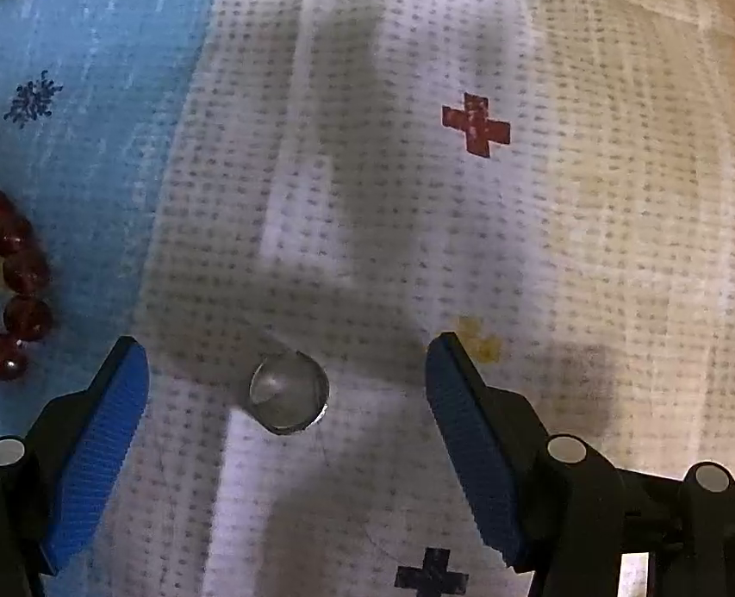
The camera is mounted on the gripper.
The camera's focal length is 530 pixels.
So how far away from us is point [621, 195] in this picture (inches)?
5.2 inches.
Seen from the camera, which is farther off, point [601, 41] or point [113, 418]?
Point [601, 41] is farther.
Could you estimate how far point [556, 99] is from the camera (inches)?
The camera is 5.4 inches from point [556, 99].
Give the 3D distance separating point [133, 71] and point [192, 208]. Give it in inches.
It's about 2.1 inches.
